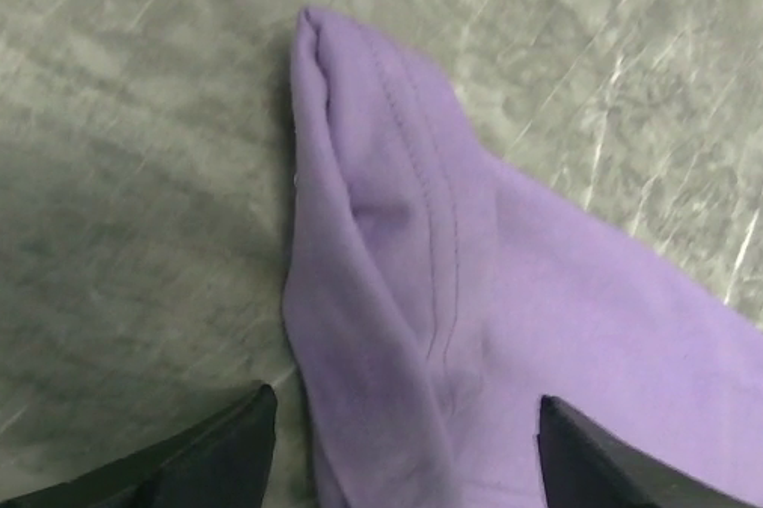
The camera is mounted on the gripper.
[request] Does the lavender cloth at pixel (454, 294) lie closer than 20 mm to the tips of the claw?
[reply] Nope.
